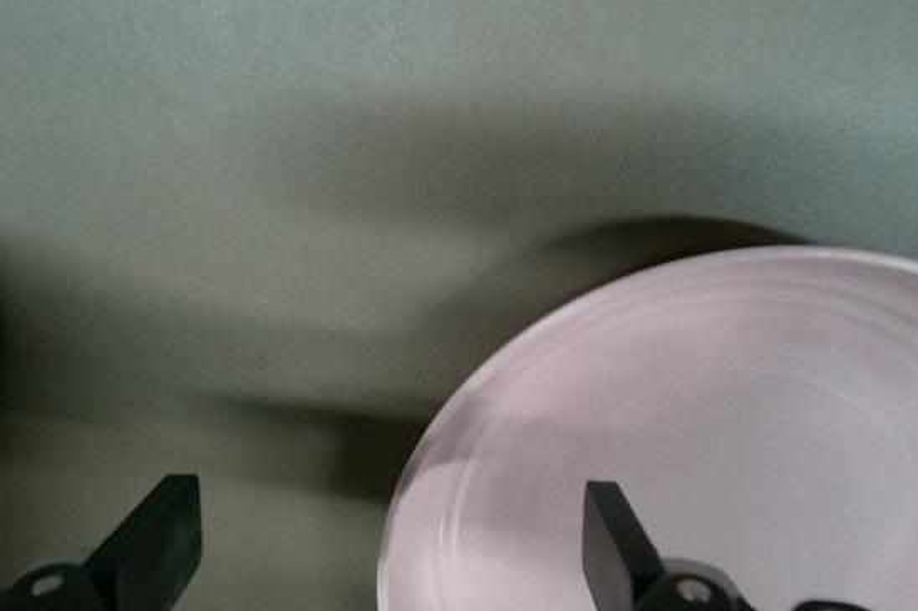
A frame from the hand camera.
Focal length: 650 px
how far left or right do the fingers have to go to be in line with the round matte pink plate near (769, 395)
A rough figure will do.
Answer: right: 10 cm
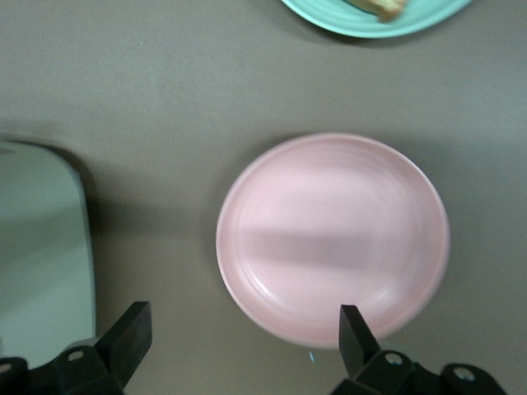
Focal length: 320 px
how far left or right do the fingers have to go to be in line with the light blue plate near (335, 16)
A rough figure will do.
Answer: right: 6 cm
